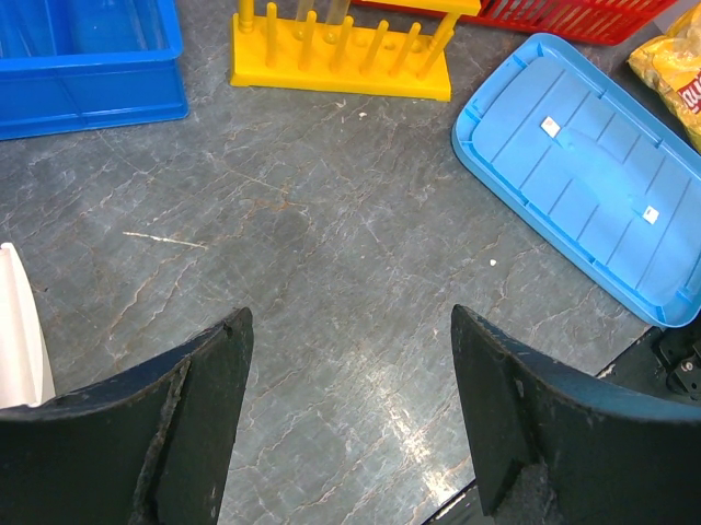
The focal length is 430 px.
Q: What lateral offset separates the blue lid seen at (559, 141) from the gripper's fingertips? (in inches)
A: right 9.3 inches
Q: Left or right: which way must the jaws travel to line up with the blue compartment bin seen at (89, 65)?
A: left
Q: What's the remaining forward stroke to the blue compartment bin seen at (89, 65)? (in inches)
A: 8.7 inches
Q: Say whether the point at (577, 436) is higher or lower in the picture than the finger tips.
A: lower
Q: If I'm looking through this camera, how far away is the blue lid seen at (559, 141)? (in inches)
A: 19.3 inches
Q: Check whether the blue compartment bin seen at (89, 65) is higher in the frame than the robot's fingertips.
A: yes
